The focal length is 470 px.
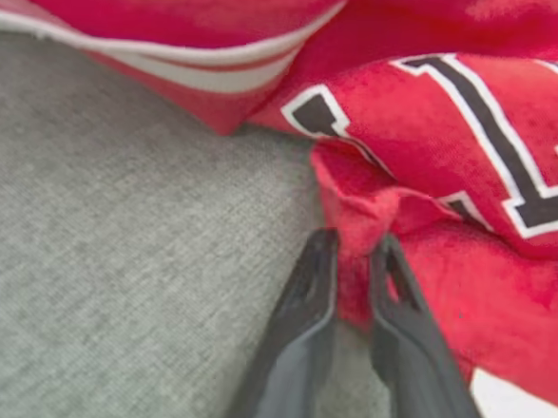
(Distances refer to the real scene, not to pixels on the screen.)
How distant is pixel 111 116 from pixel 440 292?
9.3 centimetres

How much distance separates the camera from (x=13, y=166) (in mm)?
109

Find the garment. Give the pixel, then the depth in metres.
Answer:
[537,130], 0.098 metres

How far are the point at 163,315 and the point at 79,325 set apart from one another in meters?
0.015

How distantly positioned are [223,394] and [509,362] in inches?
2.39

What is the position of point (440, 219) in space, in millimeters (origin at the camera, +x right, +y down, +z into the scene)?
(41, 3, 112)

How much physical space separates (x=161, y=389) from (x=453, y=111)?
0.272 feet

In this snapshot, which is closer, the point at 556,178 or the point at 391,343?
the point at 391,343

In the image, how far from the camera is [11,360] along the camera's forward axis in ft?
0.279

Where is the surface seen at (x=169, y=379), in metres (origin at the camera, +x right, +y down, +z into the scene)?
(-0.020, 0.032, 0.088)

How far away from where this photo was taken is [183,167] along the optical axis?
119mm

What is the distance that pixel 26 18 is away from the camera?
0.252 ft

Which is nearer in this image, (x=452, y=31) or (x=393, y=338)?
(x=393, y=338)

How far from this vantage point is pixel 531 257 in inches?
4.29

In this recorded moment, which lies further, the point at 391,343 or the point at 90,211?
the point at 90,211

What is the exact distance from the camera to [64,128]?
118 mm

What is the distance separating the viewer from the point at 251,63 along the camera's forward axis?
0.093 metres

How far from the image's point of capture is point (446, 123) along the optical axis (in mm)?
101
